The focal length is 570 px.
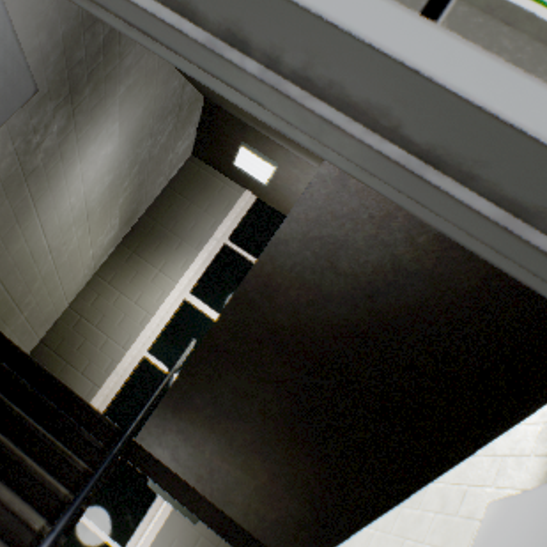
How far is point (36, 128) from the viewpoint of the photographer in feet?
10.1

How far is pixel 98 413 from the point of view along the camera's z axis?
458 centimetres

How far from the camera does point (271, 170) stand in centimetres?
672

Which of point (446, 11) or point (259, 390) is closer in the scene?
point (446, 11)

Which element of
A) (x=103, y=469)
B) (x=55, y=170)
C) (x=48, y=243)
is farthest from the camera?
(x=48, y=243)

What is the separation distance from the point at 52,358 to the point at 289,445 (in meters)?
3.50

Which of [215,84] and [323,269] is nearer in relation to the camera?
[215,84]

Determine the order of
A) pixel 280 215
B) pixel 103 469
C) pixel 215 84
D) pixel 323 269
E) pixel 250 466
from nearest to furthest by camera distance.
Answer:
1. pixel 215 84
2. pixel 103 469
3. pixel 323 269
4. pixel 250 466
5. pixel 280 215

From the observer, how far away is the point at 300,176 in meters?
6.61

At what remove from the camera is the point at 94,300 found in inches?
260

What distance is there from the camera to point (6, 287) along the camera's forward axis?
4.28m

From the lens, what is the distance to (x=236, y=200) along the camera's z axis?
24.4 feet

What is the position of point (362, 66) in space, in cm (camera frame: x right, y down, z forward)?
(10, -26, 70)

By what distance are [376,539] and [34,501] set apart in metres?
2.08

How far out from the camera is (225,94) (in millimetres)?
877

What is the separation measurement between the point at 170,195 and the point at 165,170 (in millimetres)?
555

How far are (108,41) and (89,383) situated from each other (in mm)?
4227

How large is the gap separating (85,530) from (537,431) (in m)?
4.81

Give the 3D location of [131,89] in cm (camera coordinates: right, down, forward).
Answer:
(-108, -142, 407)

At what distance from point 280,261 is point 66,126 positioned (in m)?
1.65

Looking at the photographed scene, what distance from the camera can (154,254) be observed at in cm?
695

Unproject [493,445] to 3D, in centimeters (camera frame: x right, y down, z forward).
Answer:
(107, 83, 335)

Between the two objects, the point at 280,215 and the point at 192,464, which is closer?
the point at 192,464
